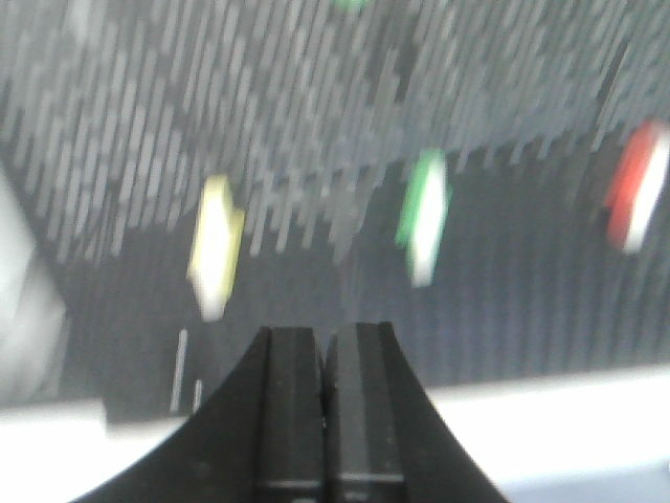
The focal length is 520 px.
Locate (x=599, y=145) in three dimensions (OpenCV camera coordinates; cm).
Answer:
(17.1, -5.2, 31.9)

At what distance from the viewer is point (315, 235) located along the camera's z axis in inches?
13.39

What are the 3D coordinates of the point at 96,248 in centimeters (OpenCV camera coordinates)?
(-14.8, 1.3, 34.2)

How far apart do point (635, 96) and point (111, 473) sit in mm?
437

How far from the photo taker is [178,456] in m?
0.07

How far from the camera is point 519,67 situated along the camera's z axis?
301 mm

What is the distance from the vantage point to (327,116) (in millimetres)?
309

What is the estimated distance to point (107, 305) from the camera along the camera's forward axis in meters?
0.36

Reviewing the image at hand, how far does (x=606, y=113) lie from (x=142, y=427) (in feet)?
1.26

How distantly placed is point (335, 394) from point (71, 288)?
12.55 inches

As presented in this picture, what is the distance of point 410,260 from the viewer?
0.35m

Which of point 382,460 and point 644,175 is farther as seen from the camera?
point 644,175

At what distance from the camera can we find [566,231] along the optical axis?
1.119 feet

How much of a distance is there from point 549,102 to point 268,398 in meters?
0.28

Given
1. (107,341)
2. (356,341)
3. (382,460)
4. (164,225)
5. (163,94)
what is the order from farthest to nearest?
(107,341)
(164,225)
(163,94)
(356,341)
(382,460)

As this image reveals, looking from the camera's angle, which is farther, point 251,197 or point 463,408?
point 463,408

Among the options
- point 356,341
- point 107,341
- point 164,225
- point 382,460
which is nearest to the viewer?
point 382,460

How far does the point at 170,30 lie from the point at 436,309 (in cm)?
24.8

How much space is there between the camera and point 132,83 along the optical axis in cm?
29.9

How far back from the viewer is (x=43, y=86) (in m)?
0.30

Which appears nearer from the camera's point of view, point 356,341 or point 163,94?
point 356,341

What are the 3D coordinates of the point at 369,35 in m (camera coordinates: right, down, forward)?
(0.027, -0.109, 0.292)

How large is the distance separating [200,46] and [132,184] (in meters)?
0.10
